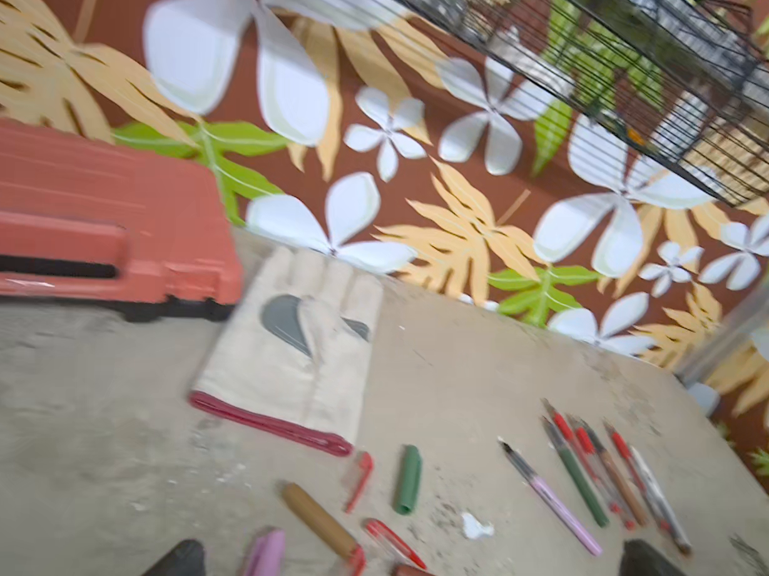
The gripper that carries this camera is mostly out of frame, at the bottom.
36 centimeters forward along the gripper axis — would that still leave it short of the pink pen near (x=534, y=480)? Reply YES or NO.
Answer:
NO
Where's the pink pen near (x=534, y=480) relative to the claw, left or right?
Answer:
right
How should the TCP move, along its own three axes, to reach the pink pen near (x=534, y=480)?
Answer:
right: 12.0 centimeters, down: 22.4 centimeters, forward: 24.5 centimeters
